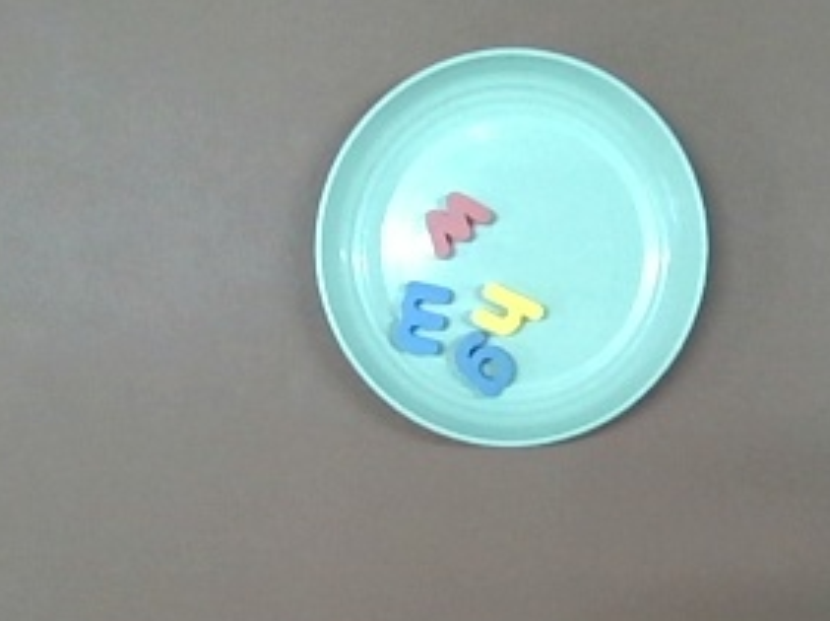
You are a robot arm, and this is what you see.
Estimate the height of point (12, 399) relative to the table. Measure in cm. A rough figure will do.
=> 0 cm
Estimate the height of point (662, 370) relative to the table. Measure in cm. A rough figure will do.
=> 3 cm
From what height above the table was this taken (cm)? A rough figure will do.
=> 62 cm
